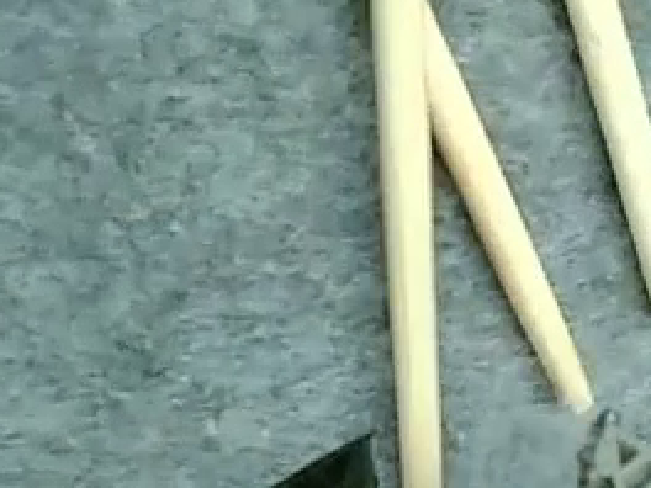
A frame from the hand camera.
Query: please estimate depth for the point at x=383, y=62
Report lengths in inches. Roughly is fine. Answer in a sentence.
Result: Seen from the camera, the point at x=383, y=62 lies at a depth of 5 in.
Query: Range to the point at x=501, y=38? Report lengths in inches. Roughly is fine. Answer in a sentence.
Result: From the viewpoint of this photo, the point at x=501, y=38 is 5 in away.
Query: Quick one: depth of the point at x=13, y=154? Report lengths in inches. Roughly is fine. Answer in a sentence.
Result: Measured from the camera, the point at x=13, y=154 is 5 in away.
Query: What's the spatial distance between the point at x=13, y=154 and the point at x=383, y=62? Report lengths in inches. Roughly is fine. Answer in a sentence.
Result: A straight line from the point at x=13, y=154 to the point at x=383, y=62 would be 2 in long.
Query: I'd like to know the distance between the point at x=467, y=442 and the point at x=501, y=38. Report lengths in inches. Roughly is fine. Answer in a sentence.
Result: Between the point at x=467, y=442 and the point at x=501, y=38, the distance is 2 in.
